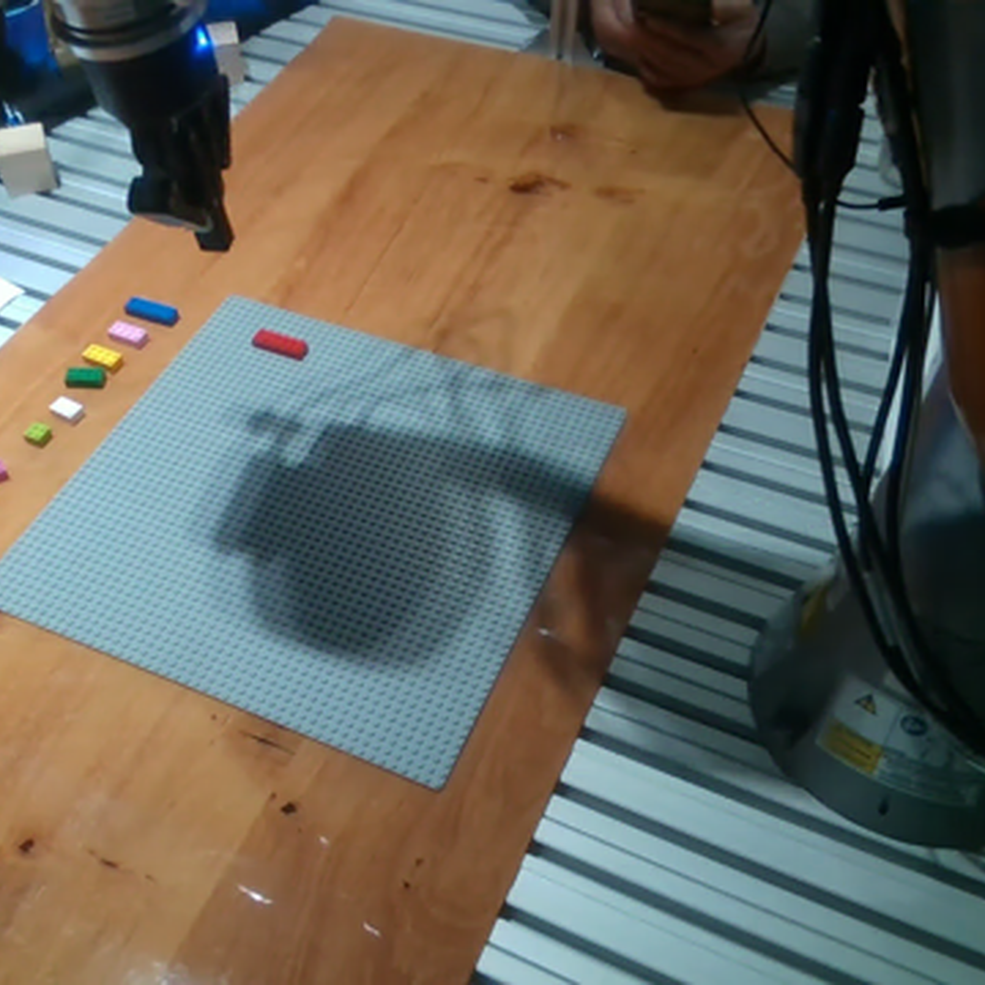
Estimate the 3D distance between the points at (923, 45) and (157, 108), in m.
0.411
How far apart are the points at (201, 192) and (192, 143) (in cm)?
3.9
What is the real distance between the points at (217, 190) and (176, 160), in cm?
7.2
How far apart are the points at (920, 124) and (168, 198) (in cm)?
42.0
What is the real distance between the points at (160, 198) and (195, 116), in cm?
6.8
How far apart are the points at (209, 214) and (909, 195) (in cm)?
43.5
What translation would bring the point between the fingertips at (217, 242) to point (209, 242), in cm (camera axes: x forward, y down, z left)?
-2.5, 0.5, 0.2
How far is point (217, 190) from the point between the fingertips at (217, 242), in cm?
3.8
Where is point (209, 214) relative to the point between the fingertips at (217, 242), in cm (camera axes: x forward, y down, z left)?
-4.4, -0.9, 0.0
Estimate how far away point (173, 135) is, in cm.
75.0
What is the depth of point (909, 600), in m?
0.681
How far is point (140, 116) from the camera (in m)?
0.723
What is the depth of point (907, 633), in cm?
68.9
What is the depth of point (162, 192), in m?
0.744
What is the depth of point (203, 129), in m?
0.780
